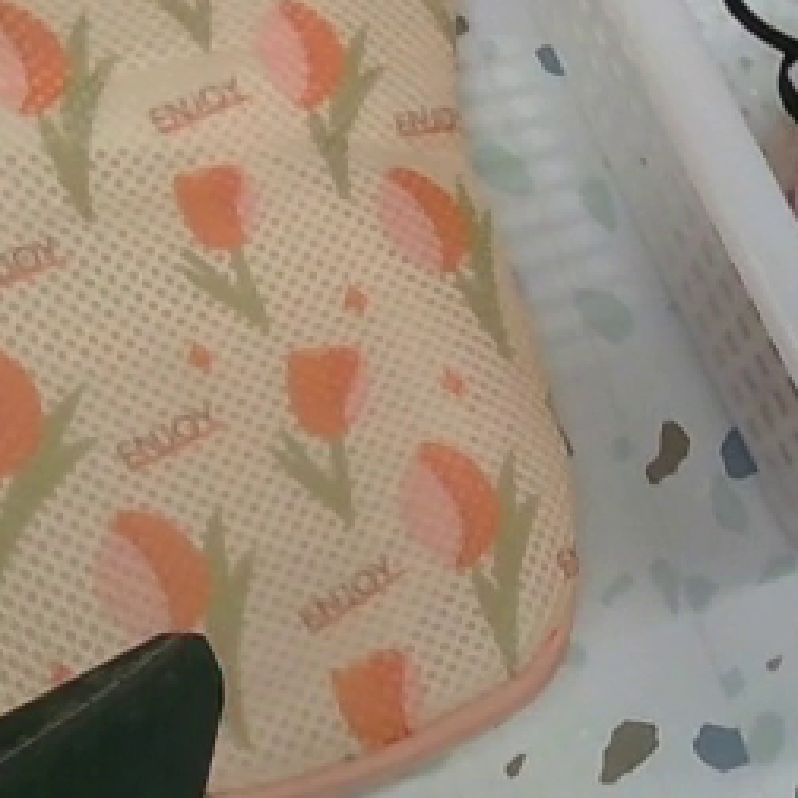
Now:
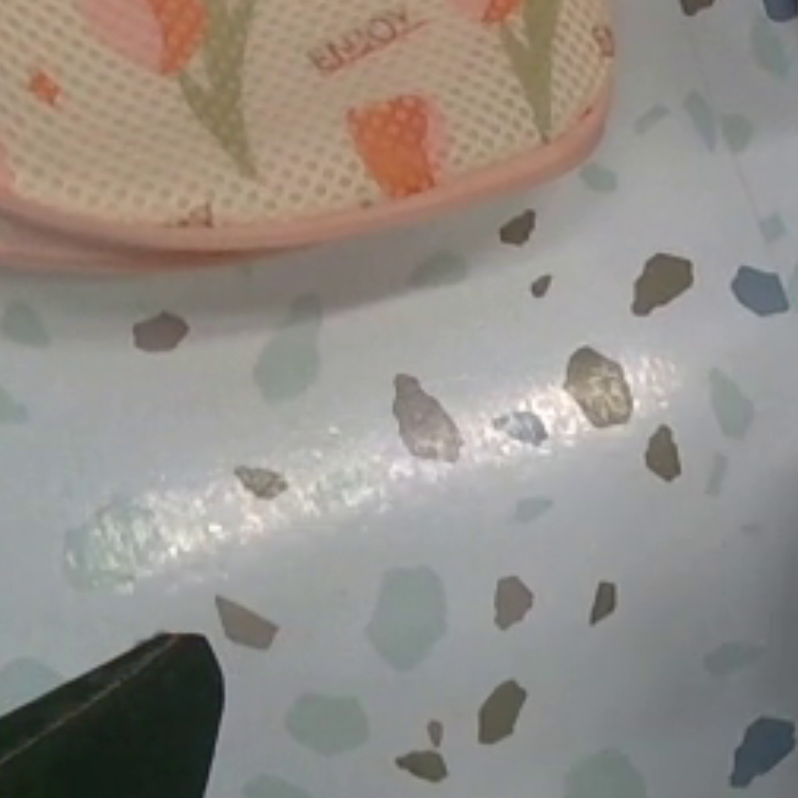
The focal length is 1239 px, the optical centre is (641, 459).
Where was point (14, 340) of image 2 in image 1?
out of view
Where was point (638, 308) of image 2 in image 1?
[606, 777]
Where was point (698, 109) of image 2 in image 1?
[663, 574]
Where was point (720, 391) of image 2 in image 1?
out of view
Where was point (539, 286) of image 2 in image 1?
[514, 766]
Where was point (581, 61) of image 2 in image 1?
[546, 590]
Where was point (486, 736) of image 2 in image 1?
out of view
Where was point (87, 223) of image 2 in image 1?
out of view
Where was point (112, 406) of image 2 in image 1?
out of view
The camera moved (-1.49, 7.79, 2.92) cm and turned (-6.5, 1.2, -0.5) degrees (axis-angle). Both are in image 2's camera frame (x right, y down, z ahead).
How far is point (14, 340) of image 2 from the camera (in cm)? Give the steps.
Match in image 1: out of view, so can't triangulate
Depth by eye: about 23.2 cm
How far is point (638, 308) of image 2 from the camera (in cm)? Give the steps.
Match in image 1: (606, 777)
Lens distortion: small
Corrected for the turn = (606, 777) rotated by (6.5, -1.2, 0.5) degrees = (579, 631)
Parallax in y = 631 - 308 = 323 px
Pixels from centre = 631 - 459 = 172 px
Depth = (focal length * move down - pixels from centre * move ahead) / parallax = (1239 * 7.79 - 172 * 2.92) / 323 = (9651.81 - 502.24) / 323 = 9149.57 / 323 = 28.3 cm
